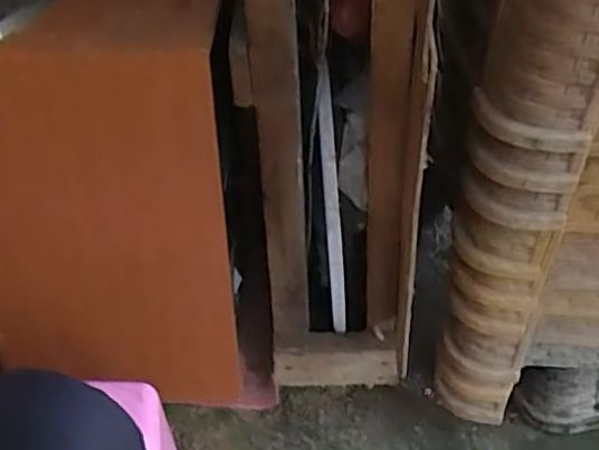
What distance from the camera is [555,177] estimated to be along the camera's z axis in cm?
52.8

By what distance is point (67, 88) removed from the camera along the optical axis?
529 mm

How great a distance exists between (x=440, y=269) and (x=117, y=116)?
0.58 m

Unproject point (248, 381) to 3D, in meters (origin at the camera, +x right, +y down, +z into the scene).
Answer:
(-0.056, 0.171, 0.790)

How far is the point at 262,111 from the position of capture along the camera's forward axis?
0.62m

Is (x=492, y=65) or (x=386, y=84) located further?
(x=386, y=84)

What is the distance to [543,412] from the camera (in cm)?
74.8

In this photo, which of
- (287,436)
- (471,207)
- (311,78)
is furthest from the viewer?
(287,436)

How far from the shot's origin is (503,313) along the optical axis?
63.3 centimetres

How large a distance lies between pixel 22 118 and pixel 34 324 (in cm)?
22.0

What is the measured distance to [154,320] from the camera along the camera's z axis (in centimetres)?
67.7

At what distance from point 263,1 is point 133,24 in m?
0.10

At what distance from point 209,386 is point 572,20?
461 mm

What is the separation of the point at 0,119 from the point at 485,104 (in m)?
0.38

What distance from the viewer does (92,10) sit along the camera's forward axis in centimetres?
55.4

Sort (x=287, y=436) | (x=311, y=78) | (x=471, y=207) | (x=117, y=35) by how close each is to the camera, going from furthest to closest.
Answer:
(x=287, y=436)
(x=311, y=78)
(x=471, y=207)
(x=117, y=35)

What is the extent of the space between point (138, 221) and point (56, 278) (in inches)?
4.40

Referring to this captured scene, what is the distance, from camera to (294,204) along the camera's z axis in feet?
2.17

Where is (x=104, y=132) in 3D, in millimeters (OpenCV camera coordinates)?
(-150, -71, 551)

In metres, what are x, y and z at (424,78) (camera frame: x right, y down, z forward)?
(0.081, -0.095, 0.483)

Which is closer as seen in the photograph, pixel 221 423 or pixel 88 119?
pixel 88 119

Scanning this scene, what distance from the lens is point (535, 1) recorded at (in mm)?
482

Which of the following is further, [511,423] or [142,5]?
[511,423]
